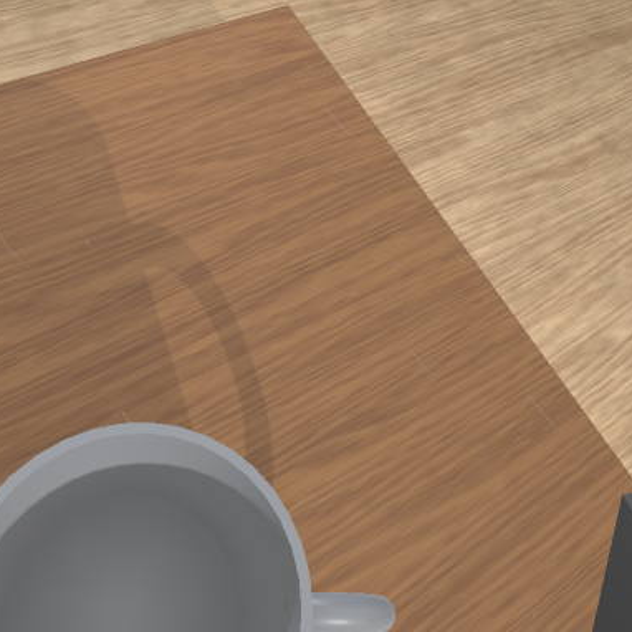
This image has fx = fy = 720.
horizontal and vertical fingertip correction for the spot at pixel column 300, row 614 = Right: 15 millimetres and down: 86 millimetres.
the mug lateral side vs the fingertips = Left.
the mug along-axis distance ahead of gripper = 141 millimetres.
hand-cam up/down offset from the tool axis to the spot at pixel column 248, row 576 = Down: 125 millimetres.
